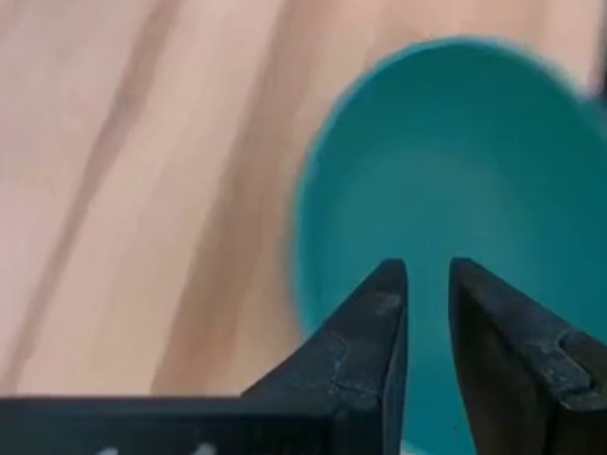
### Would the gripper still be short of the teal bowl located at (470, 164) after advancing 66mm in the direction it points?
yep

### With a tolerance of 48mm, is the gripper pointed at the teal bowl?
yep

